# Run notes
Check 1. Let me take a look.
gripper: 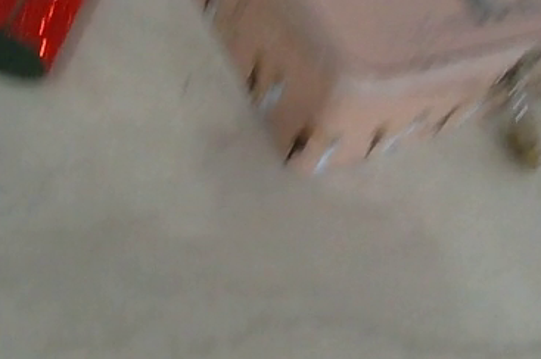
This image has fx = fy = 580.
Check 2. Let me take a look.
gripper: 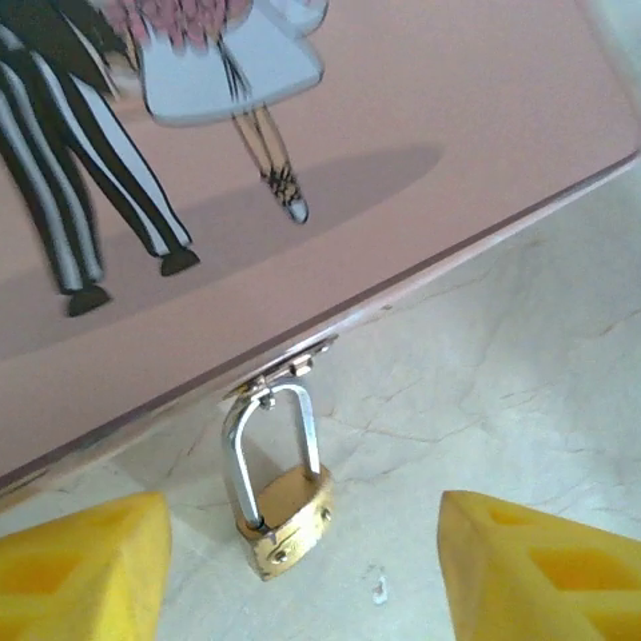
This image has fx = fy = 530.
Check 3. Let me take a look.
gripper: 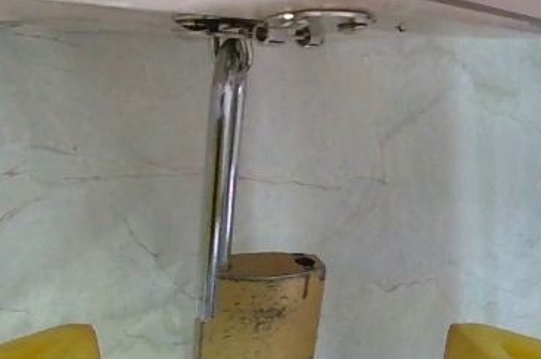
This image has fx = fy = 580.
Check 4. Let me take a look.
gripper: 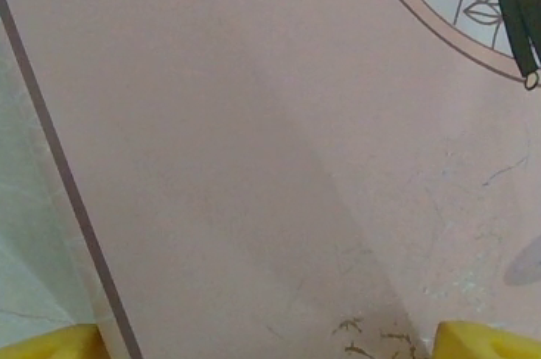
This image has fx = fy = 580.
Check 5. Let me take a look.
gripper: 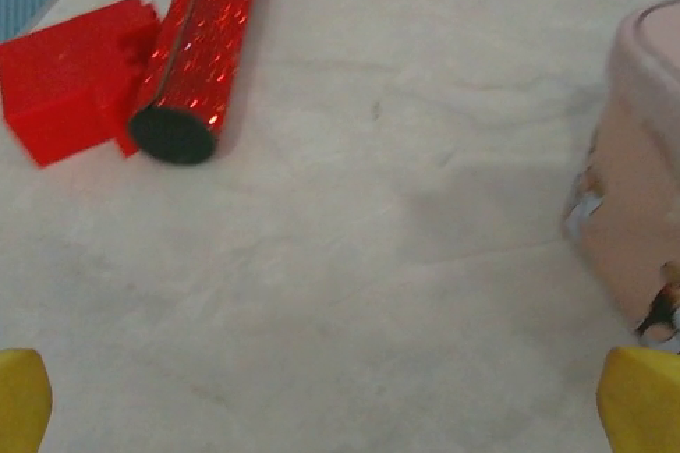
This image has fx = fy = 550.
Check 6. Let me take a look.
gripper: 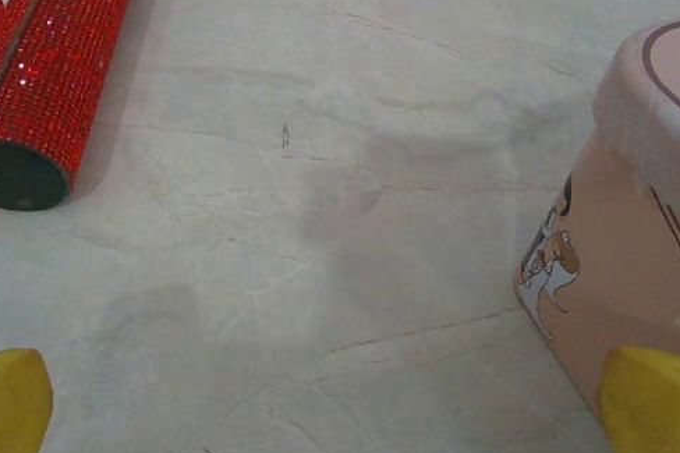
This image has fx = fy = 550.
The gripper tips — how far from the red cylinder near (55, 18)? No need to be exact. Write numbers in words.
Sixteen centimetres.

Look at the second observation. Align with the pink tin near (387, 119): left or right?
Right.

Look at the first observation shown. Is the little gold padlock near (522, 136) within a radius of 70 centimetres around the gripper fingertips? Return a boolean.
True

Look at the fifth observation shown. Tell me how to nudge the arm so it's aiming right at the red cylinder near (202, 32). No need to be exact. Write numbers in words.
Five centimetres to the left / two centimetres up.

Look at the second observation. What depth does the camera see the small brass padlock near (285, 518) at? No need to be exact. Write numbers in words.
Fifteen centimetres.

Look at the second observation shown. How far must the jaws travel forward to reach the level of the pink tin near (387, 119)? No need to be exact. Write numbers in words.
Four centimetres.

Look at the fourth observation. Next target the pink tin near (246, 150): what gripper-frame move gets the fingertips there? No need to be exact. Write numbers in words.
Zero centimetres to the left / three centimetres up / one centimetre forward.

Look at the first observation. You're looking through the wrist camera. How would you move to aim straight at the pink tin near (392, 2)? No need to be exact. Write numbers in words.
Six centimetres to the right / one centimetre up.

